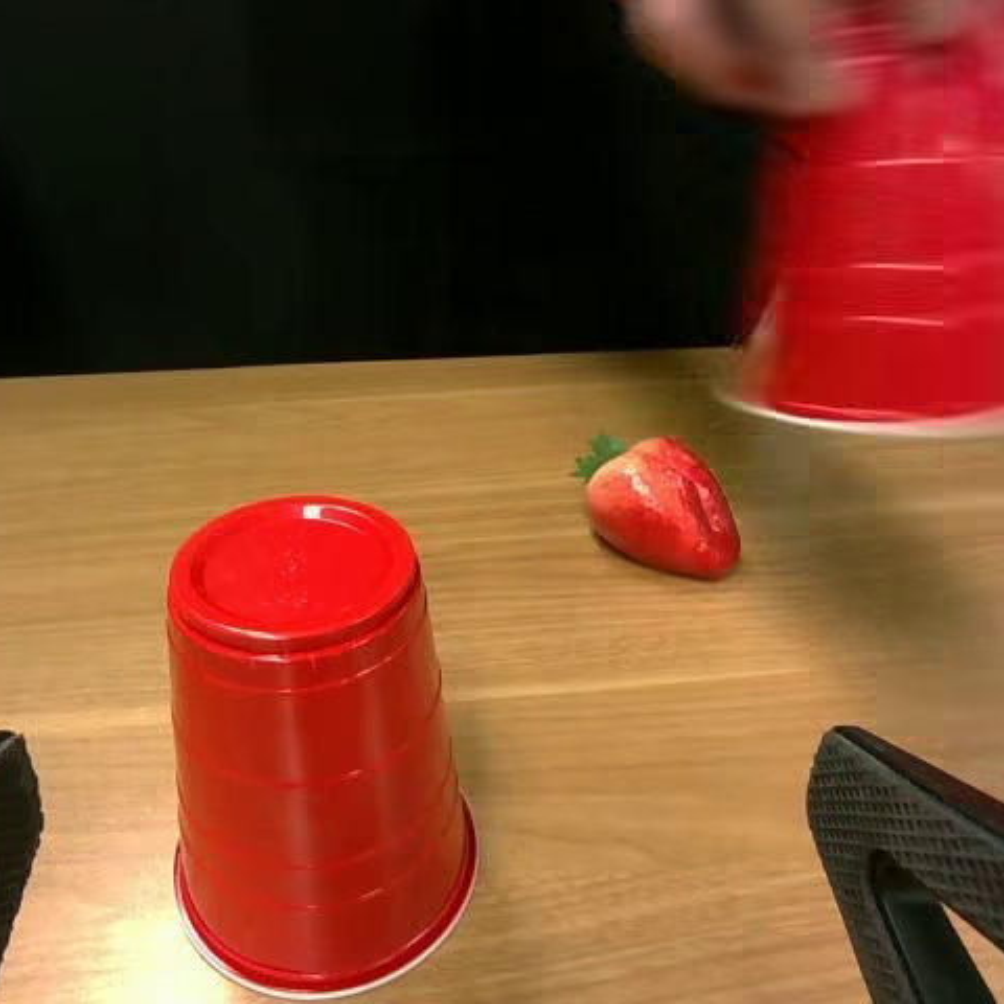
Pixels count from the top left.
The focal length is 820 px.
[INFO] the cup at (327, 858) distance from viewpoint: 20 cm
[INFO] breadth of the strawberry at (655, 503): 7 cm
